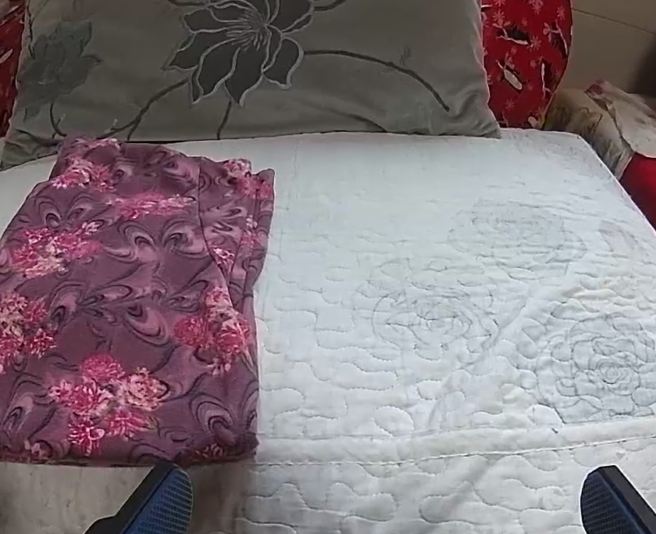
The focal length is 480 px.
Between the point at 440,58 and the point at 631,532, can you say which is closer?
the point at 631,532

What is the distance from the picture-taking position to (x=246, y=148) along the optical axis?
510 mm

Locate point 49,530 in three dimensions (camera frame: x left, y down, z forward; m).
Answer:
(0.173, 0.148, 0.221)

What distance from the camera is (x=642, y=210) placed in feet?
1.837

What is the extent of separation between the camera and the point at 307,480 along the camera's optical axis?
0.228 metres

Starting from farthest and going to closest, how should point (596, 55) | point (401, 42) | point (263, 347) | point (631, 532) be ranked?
1. point (596, 55)
2. point (401, 42)
3. point (263, 347)
4. point (631, 532)

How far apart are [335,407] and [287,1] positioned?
0.459 meters

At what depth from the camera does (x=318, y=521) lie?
0.215 metres

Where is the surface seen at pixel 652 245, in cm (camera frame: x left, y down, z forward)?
(-31.2, -3.0, 39.1)

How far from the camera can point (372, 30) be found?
19.59 inches

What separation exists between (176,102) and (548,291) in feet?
1.469

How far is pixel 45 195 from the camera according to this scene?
33.8 cm

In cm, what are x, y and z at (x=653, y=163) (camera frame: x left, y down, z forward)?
(-46.9, -16.8, 57.9)

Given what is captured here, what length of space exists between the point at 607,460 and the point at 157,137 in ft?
1.776

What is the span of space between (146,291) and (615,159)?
2.240 feet

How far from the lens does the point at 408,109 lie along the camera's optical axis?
0.531m

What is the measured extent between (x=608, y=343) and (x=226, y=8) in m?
0.524

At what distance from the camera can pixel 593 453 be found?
22.5cm

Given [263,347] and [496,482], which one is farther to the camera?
[263,347]

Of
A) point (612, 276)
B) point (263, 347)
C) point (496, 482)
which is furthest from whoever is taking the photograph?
point (612, 276)

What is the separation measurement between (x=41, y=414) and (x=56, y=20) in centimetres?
55.0

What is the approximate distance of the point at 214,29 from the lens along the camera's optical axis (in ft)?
1.661

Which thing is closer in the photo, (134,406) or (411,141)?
(134,406)
